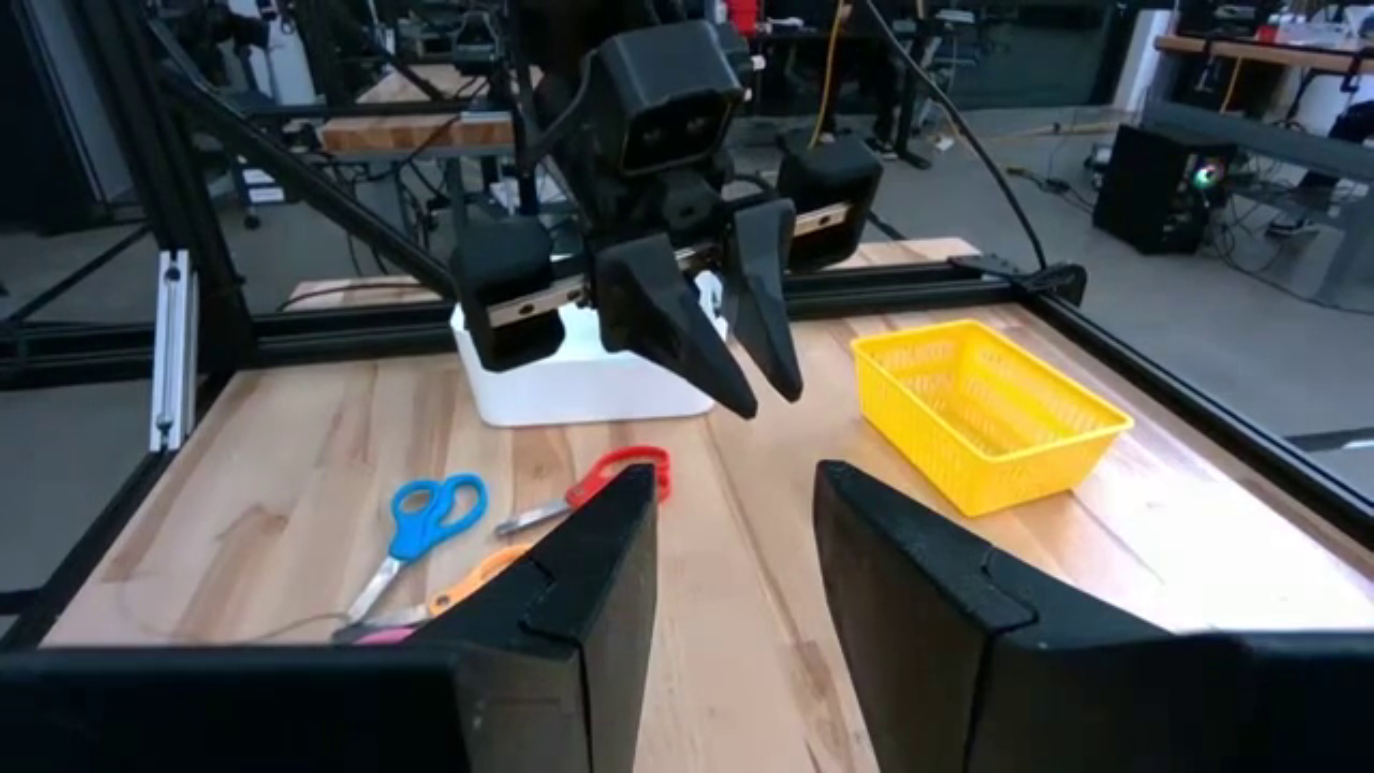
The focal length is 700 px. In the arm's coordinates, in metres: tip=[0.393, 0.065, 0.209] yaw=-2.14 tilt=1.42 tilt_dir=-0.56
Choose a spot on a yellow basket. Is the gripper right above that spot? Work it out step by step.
Yellow basket: pixel (1003, 430)
Spot straight below the gripper: below the picture
Offset right in the picture ≈ 0.205 m
Offset up in the picture ≈ 0.329 m
Picture right, in the arm's axes = (cos(yaw), sin(yaw)) = (cos(-2.14), sin(-2.14)) = (-0.539, -0.842)
Picture up, in the arm's axes = (-sin(yaw), cos(yaw)) = (0.842, -0.539)
Move = offset right · picture right + offset up · picture up = 0.205 · (-0.539, -0.842) + 0.329 · (0.842, -0.539) = (0.167, -0.350) m
Target = tip + move = (0.393, 0.065) + (0.167, -0.350) = (0.560, -0.285) m
Length of the move = √(0.167² + (-0.350)²) = 0.388 m
Lined up (within 0.02 m)? 0.388 ≥ 0.02, so no
